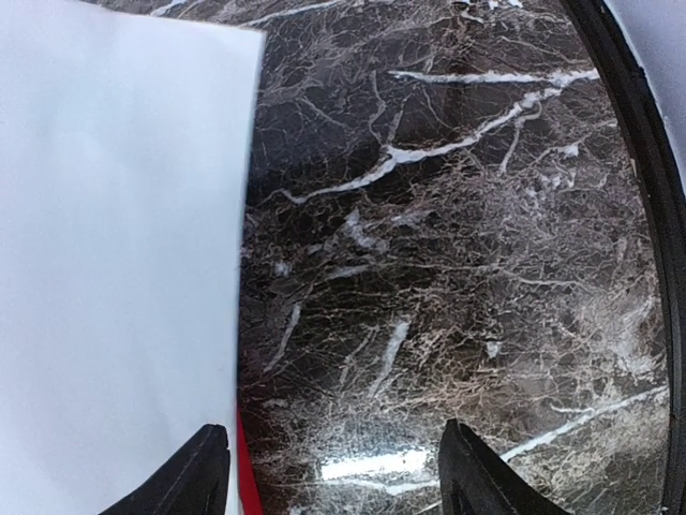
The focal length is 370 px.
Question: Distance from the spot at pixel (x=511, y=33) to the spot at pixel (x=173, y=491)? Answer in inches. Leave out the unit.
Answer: 9.3

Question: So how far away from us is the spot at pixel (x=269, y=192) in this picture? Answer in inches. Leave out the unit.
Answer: 7.4

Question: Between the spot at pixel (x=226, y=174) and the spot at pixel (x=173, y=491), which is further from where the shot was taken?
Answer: spot at pixel (x=226, y=174)

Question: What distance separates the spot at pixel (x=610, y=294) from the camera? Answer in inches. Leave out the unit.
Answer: 5.8

